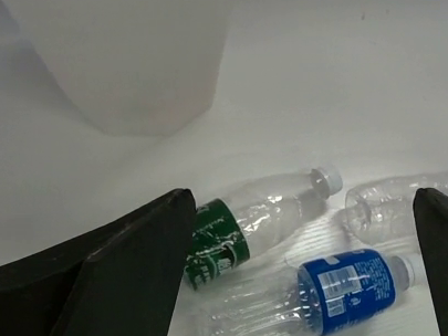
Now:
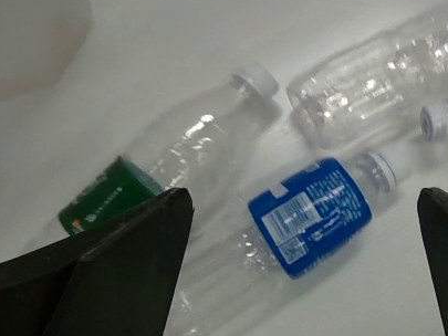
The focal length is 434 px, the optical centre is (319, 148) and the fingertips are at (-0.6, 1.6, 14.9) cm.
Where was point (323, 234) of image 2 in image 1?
[360, 301]
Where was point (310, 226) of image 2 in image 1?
[352, 291]
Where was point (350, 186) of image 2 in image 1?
[386, 271]
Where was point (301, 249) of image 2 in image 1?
[341, 307]
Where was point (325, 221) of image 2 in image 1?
[364, 292]
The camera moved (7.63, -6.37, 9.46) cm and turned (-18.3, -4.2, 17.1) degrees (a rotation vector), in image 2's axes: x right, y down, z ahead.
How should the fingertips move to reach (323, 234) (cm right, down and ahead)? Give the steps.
Match in image 1: (360, 301)
Lens distortion: small
Without the rotation = (360, 301) rotated by (18.3, 4.2, -17.1) degrees = (411, 137)
Disparity in y = 137 - 234 = -97 px
Pixels from centre = 137 - 148 = -11 px
Depth = (focal length * move down - pixels from centre * move ahead) / disparity = (434 * (-6.37) - (-11) * 9.46) / (-97) = (-2764.58 - (-104.06)) / (-97) = -2660.52 / (-97) = 27.4 cm
Right of the camera = (x - centre x) * depth / focal length = (323 - 319) * 27.4 / 434 = 0.3 cm
Down from the camera = (y - centre y) * depth / focal length = (234 - 148) * 27.4 / 434 = 5.4 cm
From the fingertips = (right, down, depth) - fingertips = (0.3, 5.4, 27.4) - (-0.6, 1.6, 14.9) = (0.9, 3.8, 12.5) cm
Between the fingers? no
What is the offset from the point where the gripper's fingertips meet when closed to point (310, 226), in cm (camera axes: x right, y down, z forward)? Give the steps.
Match in image 1: (352, 291)
Lens distortion: small
Without the rotation = (352, 291) rotated by (18.3, 4.2, -17.1) degrees = (401, 130)
Disparity in y = 130 - 226 = -96 px
Pixels from centre = 130 - 148 = -18 px
Depth = (focal length * move down - pixels from centre * move ahead) / disparity = (434 * (-6.37) - (-18) * 9.46) / (-96) = (-2764.58 - (-170.28)) / (-96) = -2594.3 / (-96) = 27.0 cm
Right of the camera = (x - centre x) * depth / focal length = (310 - 319) * 27.0 / 434 = -0.6 cm
Down from the camera = (y - centre y) * depth / focal length = (226 - 148) * 27.0 / 434 = 4.9 cm
From the fingertips = (right, down, depth) - fingertips = (-0.6, 4.9, 27.0) - (-0.6, 1.6, 14.9) = (0.0, 3.3, 12.1) cm
Between the fingers? no
